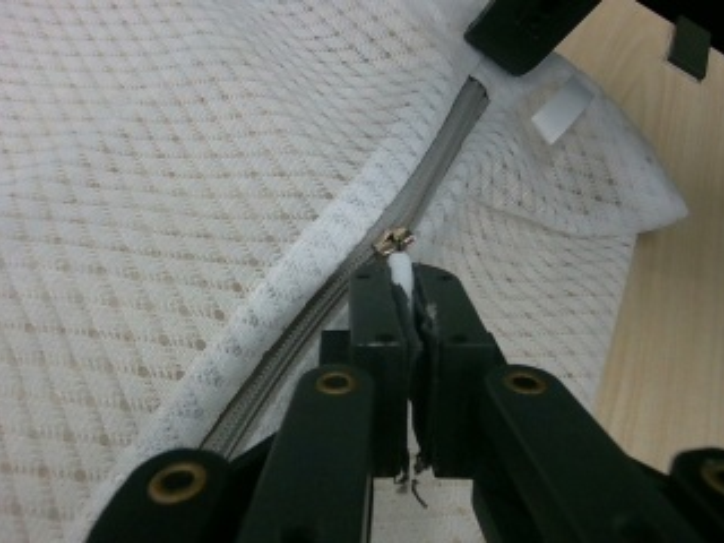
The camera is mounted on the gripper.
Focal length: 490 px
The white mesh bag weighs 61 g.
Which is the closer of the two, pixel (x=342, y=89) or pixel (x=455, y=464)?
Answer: Pixel (x=455, y=464)
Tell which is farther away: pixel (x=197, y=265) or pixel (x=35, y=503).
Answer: Pixel (x=197, y=265)
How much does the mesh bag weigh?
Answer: The mesh bag weighs 61 g.
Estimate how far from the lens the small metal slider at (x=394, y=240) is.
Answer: 140 mm
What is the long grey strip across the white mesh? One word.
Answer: Zipper
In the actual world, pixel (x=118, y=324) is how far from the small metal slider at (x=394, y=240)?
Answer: 75 mm
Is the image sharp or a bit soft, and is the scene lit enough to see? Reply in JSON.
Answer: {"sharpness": "a bit soft", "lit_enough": true}
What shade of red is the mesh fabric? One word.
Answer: White
